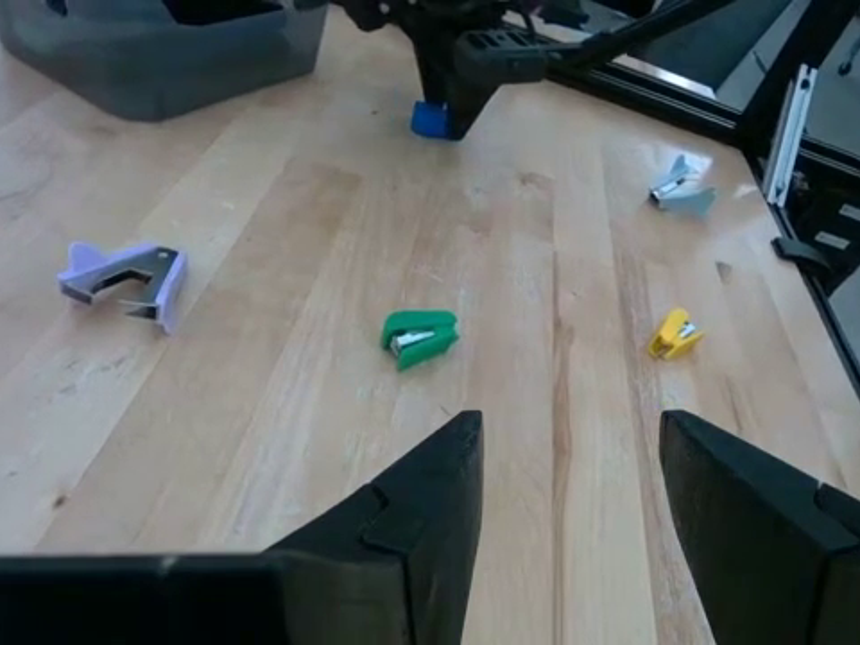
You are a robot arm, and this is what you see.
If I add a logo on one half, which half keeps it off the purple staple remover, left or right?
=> right
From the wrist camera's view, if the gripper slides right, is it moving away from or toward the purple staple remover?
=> away from
